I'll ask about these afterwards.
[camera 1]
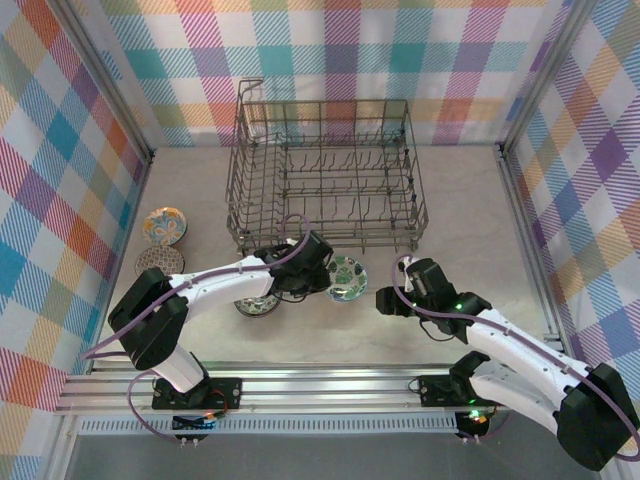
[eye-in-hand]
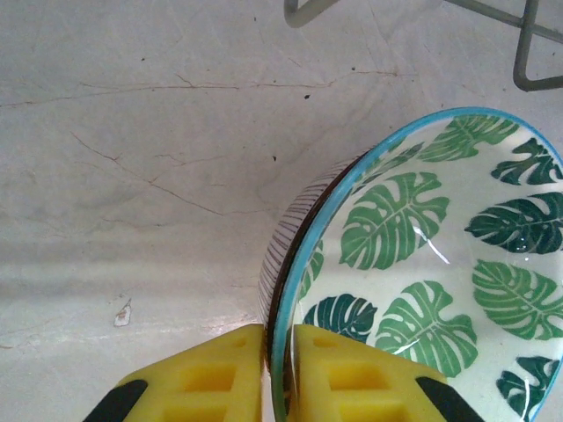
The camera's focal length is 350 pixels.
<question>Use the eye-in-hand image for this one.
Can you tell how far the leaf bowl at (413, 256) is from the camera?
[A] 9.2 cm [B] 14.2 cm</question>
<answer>[B]</answer>
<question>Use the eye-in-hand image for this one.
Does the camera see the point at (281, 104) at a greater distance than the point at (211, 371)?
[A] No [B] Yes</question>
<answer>[B]</answer>
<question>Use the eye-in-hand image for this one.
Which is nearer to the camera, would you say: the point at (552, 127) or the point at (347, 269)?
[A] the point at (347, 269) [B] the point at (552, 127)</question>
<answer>[A]</answer>
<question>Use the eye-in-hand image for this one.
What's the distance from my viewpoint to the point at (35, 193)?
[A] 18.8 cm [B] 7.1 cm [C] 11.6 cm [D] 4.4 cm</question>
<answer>[C]</answer>
